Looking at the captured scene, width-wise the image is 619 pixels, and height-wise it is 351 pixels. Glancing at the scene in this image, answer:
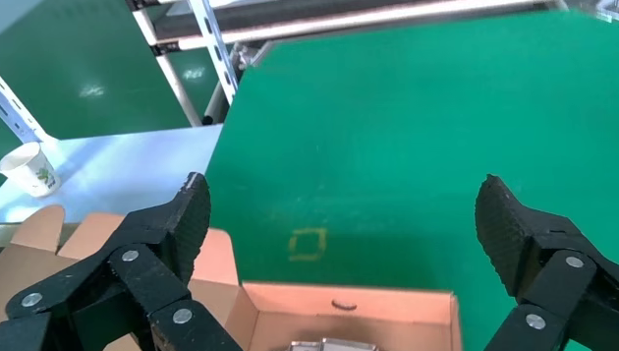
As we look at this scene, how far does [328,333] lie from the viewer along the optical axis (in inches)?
14.00

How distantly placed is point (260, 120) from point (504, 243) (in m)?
0.470

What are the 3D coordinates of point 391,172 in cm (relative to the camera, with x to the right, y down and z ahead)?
(9.1, -0.3, 47.1)

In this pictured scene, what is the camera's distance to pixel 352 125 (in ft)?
1.768

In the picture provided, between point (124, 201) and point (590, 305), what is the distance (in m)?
0.684

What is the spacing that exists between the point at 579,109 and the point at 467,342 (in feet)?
1.047

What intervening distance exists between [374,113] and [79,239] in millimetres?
358

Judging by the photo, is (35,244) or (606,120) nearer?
(35,244)

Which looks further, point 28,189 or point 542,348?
point 28,189

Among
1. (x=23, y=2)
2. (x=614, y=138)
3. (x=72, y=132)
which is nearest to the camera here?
(x=23, y=2)

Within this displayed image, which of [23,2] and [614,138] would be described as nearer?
[23,2]

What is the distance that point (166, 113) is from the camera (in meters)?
2.260

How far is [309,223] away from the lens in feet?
1.457

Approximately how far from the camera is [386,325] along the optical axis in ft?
1.153

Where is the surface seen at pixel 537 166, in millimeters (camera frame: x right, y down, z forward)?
(239, -9, 439)

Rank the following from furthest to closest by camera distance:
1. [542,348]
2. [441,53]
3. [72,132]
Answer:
[72,132] → [441,53] → [542,348]

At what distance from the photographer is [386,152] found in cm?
49.5

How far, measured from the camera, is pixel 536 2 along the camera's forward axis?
0.837 meters

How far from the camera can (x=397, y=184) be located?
459 millimetres

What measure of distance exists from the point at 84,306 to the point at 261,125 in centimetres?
48.0

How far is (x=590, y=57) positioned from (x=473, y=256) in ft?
1.170

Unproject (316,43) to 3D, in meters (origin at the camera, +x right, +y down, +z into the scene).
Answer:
(0.012, -0.214, 0.690)

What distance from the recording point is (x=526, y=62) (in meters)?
0.562
